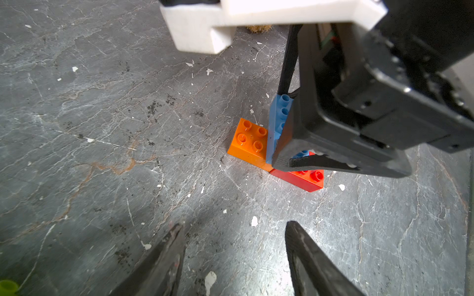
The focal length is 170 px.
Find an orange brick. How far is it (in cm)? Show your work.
Position in the image: (247, 148)
Endpoints: (248, 162), (263, 127)
Apparent size = sqrt((263 - 248)^2 + (162 - 127)^2) = 38 px
Actual size: about 3.6 cm
Depth = focal length * actual size / apparent size = 170 * 3.6 / 38 = 16.1 cm
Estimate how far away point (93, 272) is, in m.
0.11
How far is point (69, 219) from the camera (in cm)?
11.4
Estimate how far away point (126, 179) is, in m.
0.13
